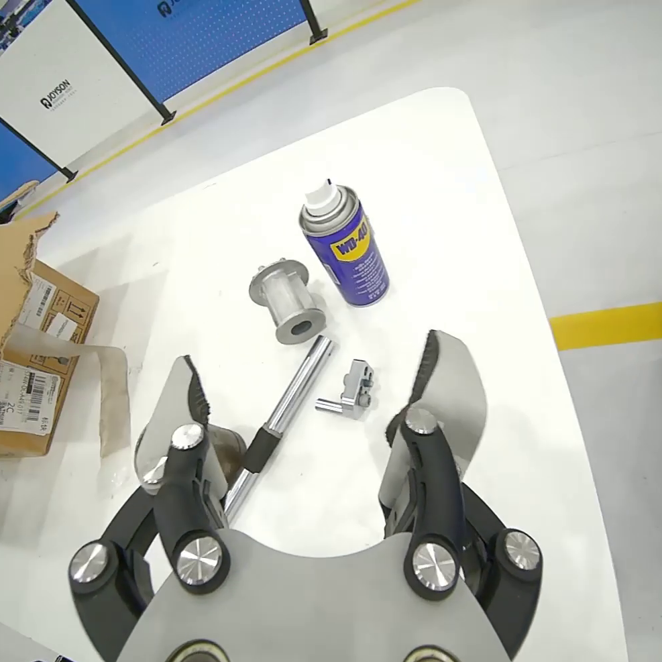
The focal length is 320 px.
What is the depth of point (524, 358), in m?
0.216
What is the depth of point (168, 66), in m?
2.376
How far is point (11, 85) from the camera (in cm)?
239.7
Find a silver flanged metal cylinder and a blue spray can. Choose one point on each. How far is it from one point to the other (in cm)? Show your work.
Silver flanged metal cylinder: at (280, 284), depth ~ 27.0 cm
Blue spray can: at (334, 222), depth ~ 20.8 cm
Difference across the image ~ 5.3 cm
Depth difference = 27.0 - 20.8 = 6.2 cm
Total distance = sqrt(difference across the image**2 + depth difference**2) = sqrt(5.3**2 + 6.2**2) = 8.2 cm
